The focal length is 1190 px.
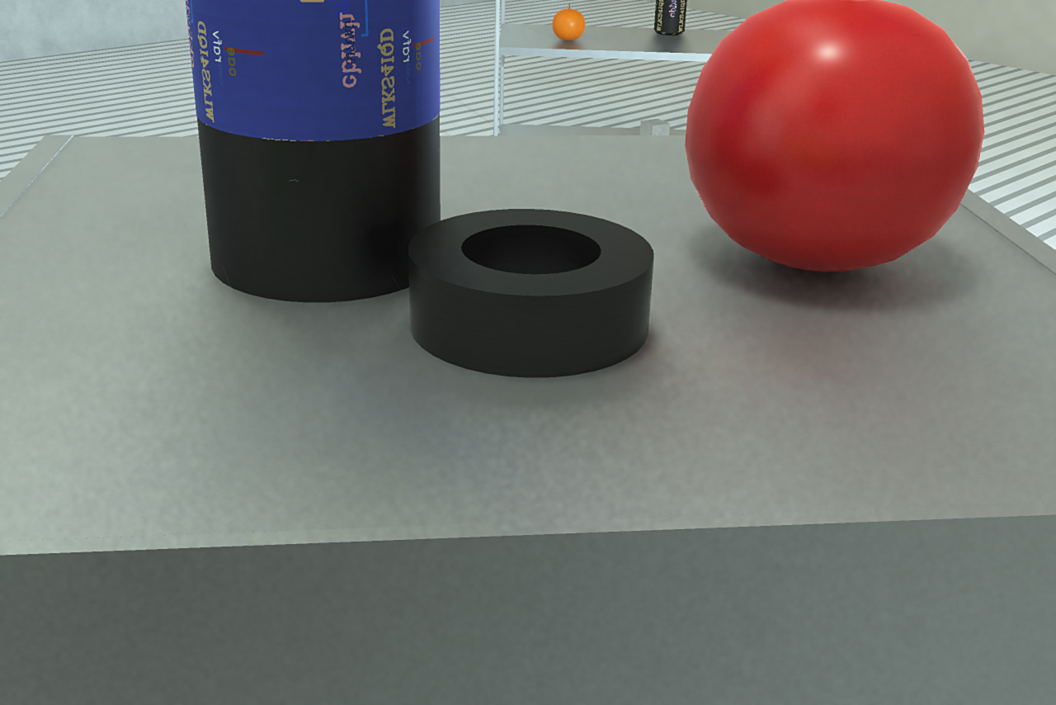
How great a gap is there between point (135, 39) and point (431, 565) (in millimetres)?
3238

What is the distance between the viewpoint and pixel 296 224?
0.915 ft

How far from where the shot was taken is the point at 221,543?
0.196 metres

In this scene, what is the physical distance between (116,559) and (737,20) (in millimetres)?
3773

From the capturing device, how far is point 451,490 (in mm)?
213

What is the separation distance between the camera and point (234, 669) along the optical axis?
0.206m

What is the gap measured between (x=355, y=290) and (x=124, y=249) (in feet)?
0.237

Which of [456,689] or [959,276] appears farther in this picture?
[959,276]

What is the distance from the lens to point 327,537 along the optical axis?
0.198 meters

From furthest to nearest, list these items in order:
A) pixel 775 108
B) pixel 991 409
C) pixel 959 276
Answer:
pixel 959 276 > pixel 775 108 > pixel 991 409

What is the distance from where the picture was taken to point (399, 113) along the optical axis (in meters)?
0.277

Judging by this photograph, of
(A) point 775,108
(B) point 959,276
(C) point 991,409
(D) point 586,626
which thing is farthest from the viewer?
(B) point 959,276

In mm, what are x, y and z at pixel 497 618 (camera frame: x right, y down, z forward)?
(-5, 47, 208)

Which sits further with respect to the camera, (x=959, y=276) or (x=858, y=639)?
(x=959, y=276)

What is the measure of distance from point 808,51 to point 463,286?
101mm

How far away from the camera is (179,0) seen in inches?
125.82

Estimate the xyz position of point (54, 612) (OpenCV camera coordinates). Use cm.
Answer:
(-7.9, 4.3, 19.7)

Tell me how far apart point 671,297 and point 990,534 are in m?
0.107

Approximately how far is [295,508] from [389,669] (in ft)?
0.110

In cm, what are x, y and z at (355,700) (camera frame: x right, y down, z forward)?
(-3.1, 6.2, 21.2)

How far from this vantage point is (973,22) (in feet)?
10.595

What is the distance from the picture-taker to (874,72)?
0.895 ft

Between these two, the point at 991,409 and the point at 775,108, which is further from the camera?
the point at 775,108
